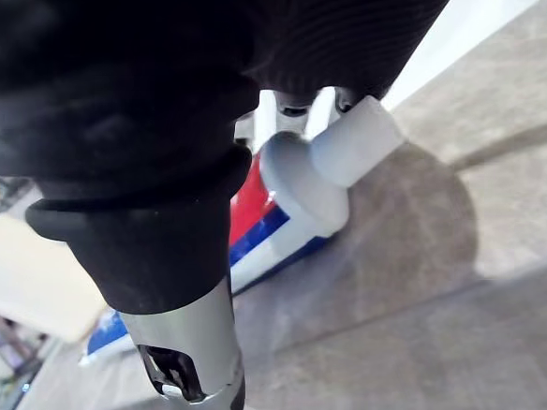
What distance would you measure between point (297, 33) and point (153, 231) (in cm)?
5.3

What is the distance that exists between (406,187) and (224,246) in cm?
7.6

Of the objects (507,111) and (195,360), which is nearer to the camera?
(195,360)

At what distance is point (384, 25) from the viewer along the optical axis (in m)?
0.07

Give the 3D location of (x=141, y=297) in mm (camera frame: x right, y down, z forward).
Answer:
(-28, 20, 59)

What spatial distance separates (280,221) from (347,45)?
0.06 m

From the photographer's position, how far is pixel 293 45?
6.9 centimetres

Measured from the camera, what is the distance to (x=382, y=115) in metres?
0.10

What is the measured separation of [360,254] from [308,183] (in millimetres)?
33

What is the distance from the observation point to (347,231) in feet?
0.39

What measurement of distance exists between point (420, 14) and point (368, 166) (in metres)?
0.05

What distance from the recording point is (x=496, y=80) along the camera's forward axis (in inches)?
5.30

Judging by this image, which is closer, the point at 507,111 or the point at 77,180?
the point at 77,180

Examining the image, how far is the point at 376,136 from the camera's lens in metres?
0.10

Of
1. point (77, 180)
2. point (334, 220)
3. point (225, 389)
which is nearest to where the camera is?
point (77, 180)

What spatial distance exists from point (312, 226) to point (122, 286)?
2.63 inches

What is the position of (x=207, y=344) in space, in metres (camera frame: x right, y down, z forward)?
(-0.016, 0.035, 0.068)

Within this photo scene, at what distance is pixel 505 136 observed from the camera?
0.10m

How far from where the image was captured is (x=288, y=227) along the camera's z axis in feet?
0.35

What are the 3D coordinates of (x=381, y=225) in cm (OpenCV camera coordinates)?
(4.2, 0.8, 11.2)

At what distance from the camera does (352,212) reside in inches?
4.72

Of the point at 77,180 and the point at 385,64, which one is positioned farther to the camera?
the point at 385,64

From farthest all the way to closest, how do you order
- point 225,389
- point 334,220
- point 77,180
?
point 334,220 → point 225,389 → point 77,180
